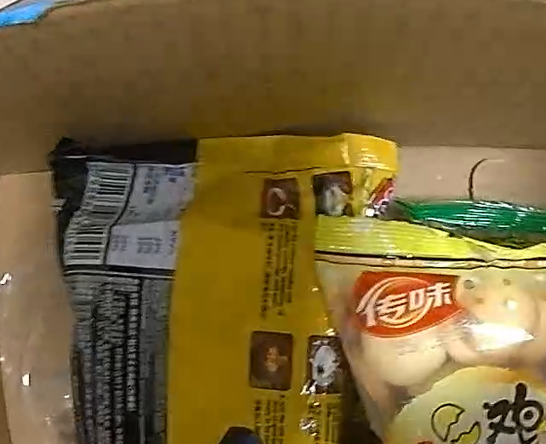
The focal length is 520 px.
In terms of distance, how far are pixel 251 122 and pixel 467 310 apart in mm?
90

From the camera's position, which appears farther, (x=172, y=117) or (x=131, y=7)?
(x=172, y=117)

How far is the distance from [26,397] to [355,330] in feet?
0.482

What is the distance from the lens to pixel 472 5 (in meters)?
0.100

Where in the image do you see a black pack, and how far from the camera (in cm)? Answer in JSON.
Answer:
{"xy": [117, 310], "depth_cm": 15.8}

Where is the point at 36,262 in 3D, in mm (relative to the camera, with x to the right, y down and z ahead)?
(-100, 13, 203)

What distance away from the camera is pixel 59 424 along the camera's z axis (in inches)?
7.74

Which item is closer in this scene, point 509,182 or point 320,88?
point 320,88

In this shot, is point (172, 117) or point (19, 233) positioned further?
point (19, 233)

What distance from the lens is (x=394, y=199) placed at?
18.7 centimetres

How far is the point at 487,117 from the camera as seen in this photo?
0.161m

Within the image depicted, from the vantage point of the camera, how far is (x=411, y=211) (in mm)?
179

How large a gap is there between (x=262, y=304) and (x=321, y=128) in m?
0.061

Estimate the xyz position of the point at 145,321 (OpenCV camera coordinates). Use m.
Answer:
(-0.041, 0.029, 0.158)

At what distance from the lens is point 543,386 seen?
126mm

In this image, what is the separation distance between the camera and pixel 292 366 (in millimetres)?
152

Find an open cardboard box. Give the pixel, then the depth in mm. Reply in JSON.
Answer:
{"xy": [338, 54], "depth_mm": 126}

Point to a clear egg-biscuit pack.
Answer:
(464,378)

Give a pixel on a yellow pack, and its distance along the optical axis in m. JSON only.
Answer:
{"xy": [245, 267], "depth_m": 0.161}

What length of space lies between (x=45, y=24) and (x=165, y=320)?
9.3 centimetres

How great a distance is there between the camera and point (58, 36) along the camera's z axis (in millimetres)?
111
